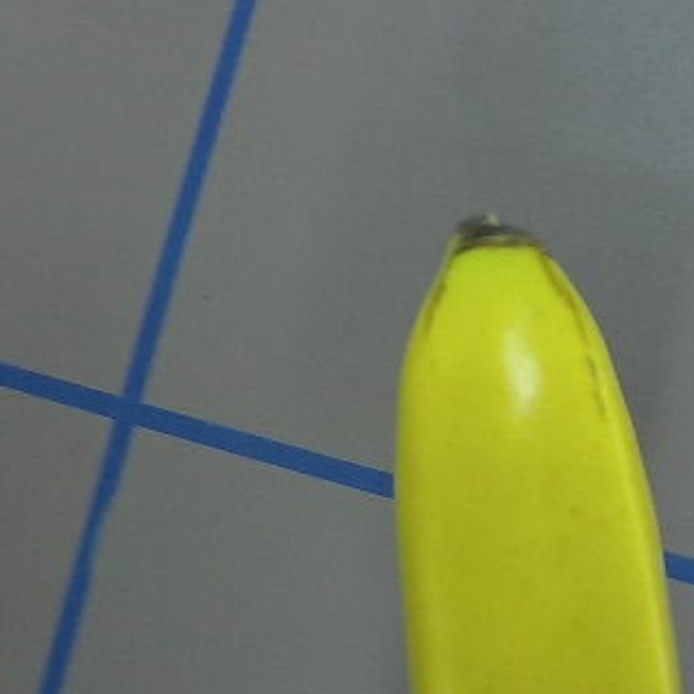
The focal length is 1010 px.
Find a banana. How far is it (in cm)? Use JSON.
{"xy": [535, 590], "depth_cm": 12.7}
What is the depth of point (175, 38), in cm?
47.2
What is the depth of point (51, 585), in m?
0.440
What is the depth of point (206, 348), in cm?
44.7
